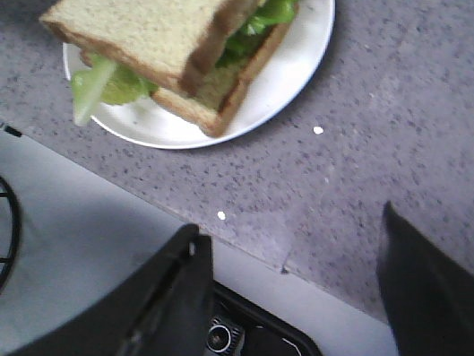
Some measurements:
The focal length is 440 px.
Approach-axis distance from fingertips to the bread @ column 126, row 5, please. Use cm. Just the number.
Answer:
15.8
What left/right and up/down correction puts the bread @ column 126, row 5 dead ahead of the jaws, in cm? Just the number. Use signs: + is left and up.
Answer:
9.2, 5.0
